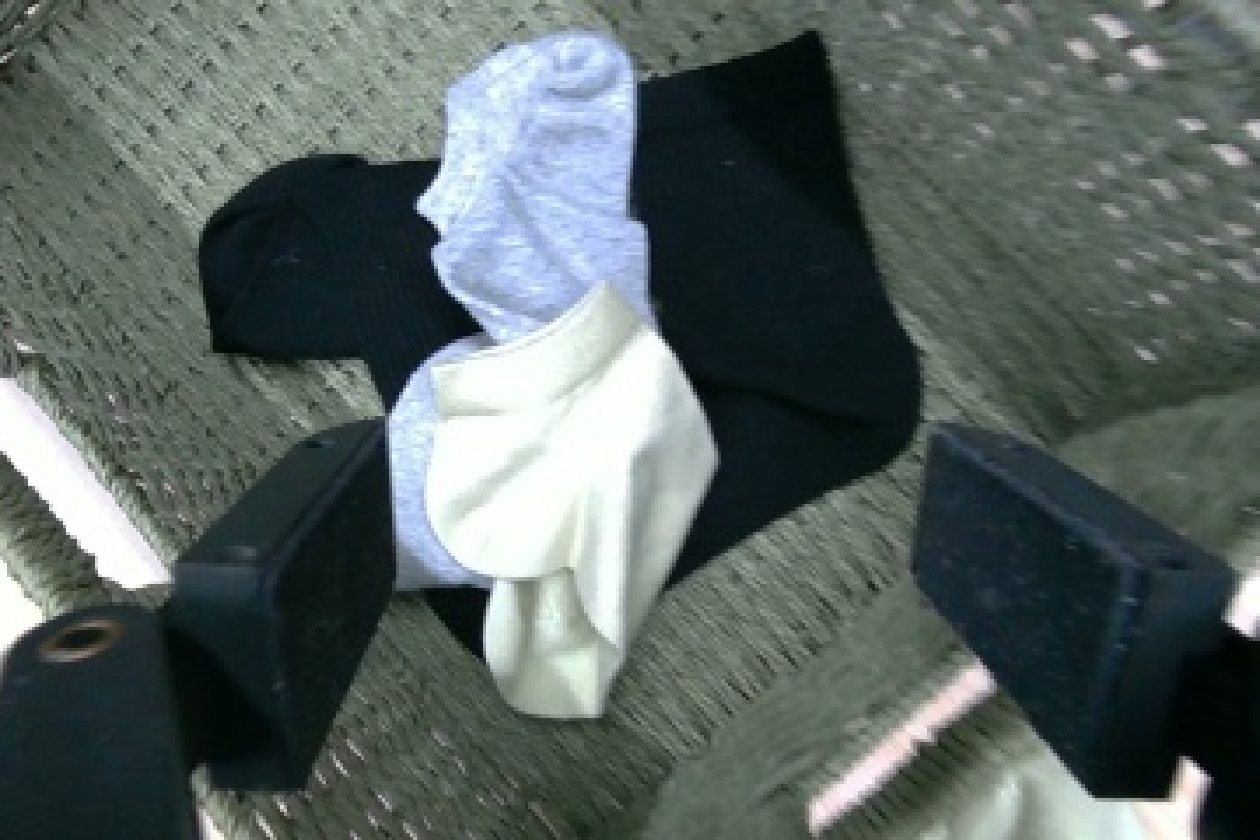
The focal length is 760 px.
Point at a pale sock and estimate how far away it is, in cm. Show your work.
Location: (575, 449)
Opposite edges: (457, 558), (716, 452)
Size in the image = sqrt((716 - 457)^2 + (558 - 452)^2) = 280 px
Physical size ≈ 8.9 cm
Depth = focal length * physical size / size in the image = 760 * 8.9 / 280 = 24.2 cm
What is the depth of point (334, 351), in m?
0.271
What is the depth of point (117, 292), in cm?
29.3
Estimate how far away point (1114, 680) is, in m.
0.068
